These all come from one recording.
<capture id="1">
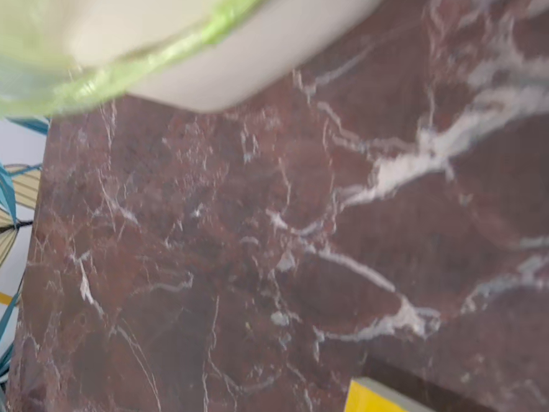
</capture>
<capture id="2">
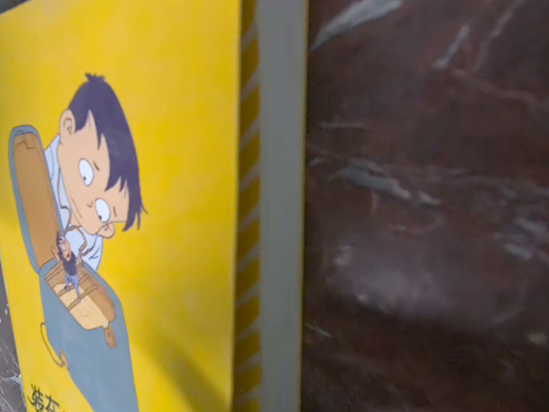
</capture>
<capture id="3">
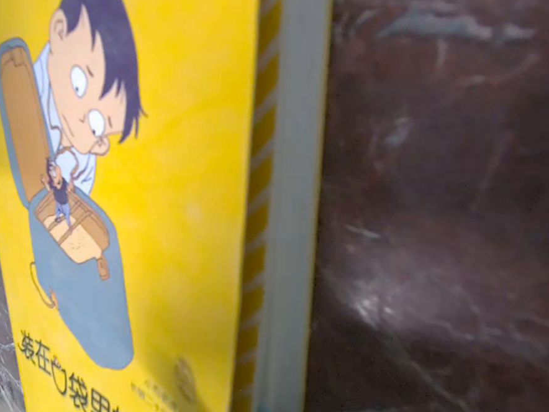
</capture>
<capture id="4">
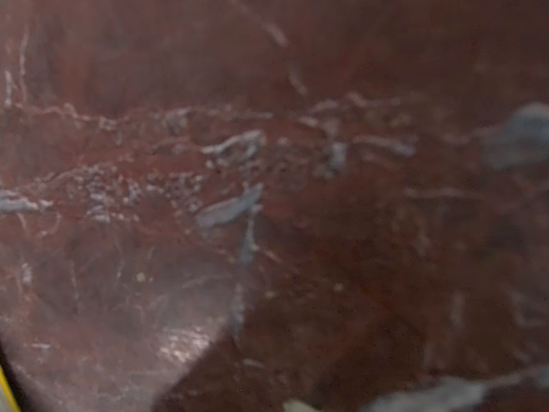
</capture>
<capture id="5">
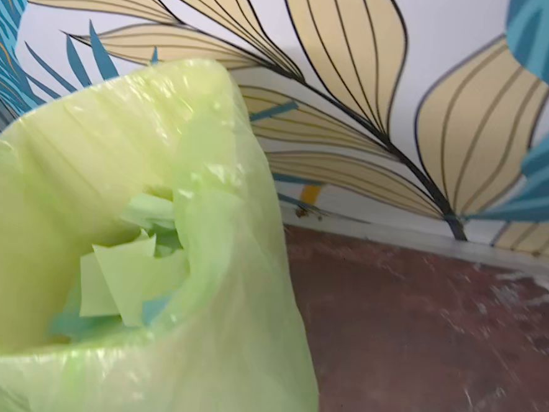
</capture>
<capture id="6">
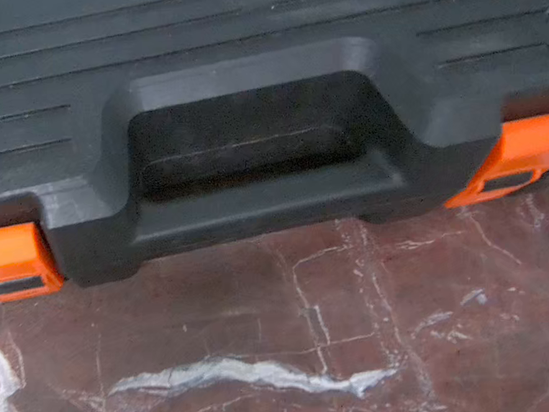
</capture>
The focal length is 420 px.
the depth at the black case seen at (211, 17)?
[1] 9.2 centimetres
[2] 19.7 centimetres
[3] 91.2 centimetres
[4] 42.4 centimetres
[2]
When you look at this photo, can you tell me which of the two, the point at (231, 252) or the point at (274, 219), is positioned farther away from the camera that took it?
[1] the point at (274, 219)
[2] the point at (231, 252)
[2]
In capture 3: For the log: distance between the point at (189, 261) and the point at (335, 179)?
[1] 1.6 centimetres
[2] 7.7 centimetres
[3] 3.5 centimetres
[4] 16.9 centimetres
[3]
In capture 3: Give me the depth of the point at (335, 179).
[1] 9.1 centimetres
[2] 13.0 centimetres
[1]
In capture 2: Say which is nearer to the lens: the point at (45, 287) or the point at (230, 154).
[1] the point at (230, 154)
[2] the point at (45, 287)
[1]
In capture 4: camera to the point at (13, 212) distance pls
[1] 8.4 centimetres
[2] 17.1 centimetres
[1]
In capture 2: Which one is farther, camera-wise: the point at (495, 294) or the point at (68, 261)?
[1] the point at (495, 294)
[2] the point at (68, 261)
[2]
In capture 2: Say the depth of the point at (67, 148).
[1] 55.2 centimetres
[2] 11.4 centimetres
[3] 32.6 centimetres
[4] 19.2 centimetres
[2]
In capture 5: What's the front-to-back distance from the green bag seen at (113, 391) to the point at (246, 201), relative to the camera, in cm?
3.0 centimetres
